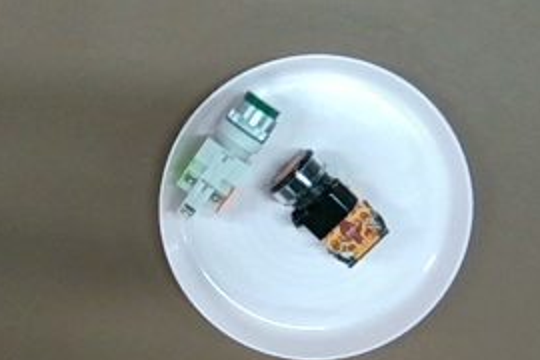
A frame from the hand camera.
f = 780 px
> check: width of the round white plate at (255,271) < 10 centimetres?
Nope
